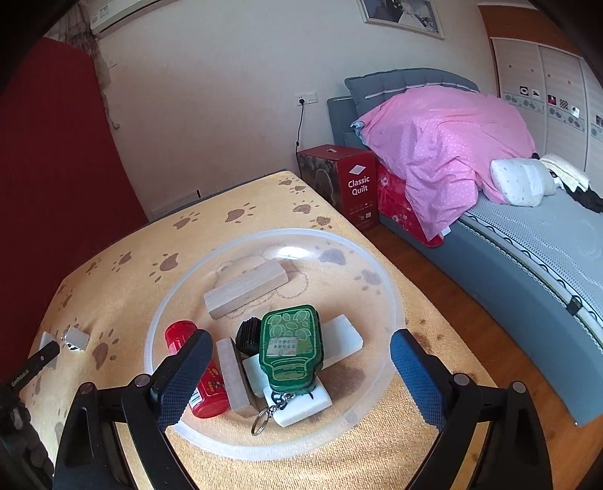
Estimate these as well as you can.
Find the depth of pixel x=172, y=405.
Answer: 6.3 cm.
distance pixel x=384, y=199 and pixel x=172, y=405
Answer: 144.6 cm.
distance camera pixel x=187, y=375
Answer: 7.9 cm.
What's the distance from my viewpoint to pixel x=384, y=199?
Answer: 132.3 cm.
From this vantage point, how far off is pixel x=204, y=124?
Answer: 126.1 cm.
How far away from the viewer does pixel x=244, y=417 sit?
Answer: 14.0 cm.
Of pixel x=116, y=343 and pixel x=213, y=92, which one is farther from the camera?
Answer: Pixel x=213, y=92.
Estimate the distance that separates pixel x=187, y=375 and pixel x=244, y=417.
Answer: 9.0 cm.
